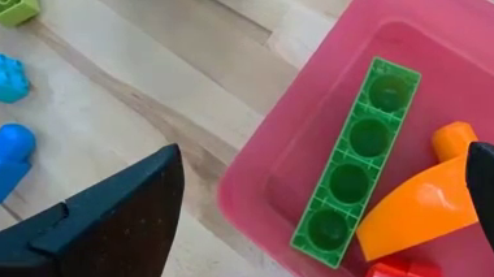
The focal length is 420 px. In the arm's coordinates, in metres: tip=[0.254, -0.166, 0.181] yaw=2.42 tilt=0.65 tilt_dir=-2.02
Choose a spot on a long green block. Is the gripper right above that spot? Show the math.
Long green block: pixel (333, 211)
Spot straight below the gripper: (365, 192)
Error right in the image: about -0.020 m
Error up in the image: about -0.011 m
Image right, in the arm's axes = (cos(yaw), sin(yaw)) = (cos(2.42), sin(2.42)) = (-0.751, 0.661)
Image up, in the arm's axes = (-sin(yaw), cos(yaw)) = (-0.661, -0.751)
Move = error right * image right + error up * image up = -0.020 * (-0.751, 0.661) + (-0.011) * (-0.661, -0.751) = (0.022, -0.005) m
Target = tip + move = (0.254, -0.166) + (0.022, -0.005) = (0.276, -0.171) m
Distance to move = sqrt(0.022^2 + (-0.005)^2) = 0.023 m
Lined up (within 0.02 m)? 0.023 >= 0.02, so no
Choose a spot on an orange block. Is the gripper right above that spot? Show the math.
Orange block: pixel (425, 208)
Spot straight below the gripper: (365, 192)
Error right in the image: about 0.033 m
Error up in the image: about -0.009 m
Image right, in the arm's axes = (cos(yaw), sin(yaw)) = (cos(2.42), sin(2.42)) = (-0.751, 0.661)
Image up, in the arm's axes = (-sin(yaw), cos(yaw)) = (-0.661, -0.751)
Move = error right * image right + error up * image up = 0.033 * (-0.751, 0.661) + (-0.009) * (-0.661, -0.751) = (-0.019, 0.029) m
Target = tip + move = (0.254, -0.166) + (-0.019, 0.029) = (0.235, -0.137) m
Distance to move = sqrt((-0.019)^2 + 0.029^2) = 0.035 m
Lined up (within 0.02 m)? 0.035 >= 0.02, so no
